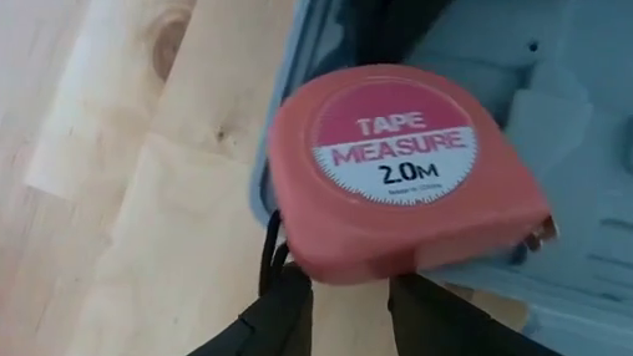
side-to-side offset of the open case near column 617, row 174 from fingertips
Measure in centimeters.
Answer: right 8 centimeters
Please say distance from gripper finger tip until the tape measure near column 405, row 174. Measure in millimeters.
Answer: 37 millimeters
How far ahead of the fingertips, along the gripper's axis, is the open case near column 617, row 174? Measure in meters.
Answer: 0.02 meters
